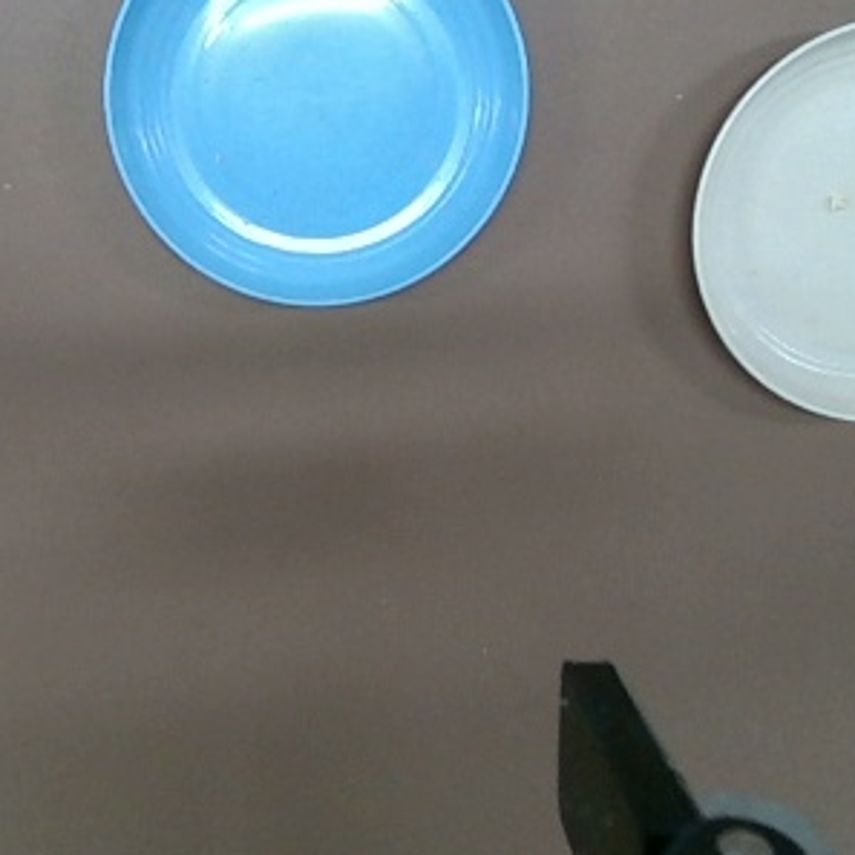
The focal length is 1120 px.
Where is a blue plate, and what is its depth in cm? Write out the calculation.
Location: (318, 56)
Edge pixels: (107, 92), (528, 92)
Size in the image = 528 - 107 = 421 px
Physical size: about 19.9 cm
Distance from the camera = focal length * physical size / size in the image = 1120 * 19.9 / 421 = 52.9 cm
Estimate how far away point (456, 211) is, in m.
0.544
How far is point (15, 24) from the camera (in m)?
0.543
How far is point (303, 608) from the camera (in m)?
0.591
